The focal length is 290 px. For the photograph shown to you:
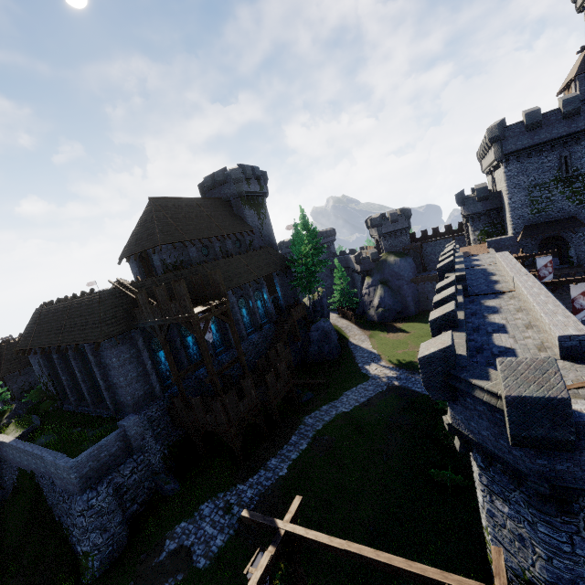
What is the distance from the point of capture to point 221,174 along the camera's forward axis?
129ft

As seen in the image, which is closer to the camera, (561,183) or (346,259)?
(561,183)

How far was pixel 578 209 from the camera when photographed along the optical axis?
1252 inches

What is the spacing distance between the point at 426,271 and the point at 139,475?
5213 centimetres

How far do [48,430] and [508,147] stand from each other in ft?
173

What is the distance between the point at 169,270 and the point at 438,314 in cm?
2433

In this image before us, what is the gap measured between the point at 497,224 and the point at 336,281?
25.3m

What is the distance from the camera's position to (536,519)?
9648mm

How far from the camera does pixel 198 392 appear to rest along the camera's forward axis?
25406 mm

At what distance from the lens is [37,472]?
67.0 feet

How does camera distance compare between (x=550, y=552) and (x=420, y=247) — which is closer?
(x=550, y=552)

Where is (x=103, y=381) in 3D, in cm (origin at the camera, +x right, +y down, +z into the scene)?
(-1377, 650, 2134)

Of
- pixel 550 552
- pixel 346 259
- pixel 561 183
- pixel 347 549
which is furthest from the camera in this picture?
pixel 346 259

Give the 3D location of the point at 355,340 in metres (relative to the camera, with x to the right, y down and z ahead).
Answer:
(9.54, 7.31, 44.56)

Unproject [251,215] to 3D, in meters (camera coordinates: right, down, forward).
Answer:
(-5.78, -10.97, 41.53)

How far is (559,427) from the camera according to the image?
7.49 m

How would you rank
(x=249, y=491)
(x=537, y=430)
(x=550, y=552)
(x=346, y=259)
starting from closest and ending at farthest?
1. (x=537, y=430)
2. (x=550, y=552)
3. (x=249, y=491)
4. (x=346, y=259)

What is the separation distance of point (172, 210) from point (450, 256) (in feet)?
92.9

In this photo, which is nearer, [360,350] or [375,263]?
[360,350]

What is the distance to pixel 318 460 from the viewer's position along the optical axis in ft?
67.1

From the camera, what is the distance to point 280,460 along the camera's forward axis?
66.5 feet

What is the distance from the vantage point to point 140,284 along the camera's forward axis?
24281 millimetres

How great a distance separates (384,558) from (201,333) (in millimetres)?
14041
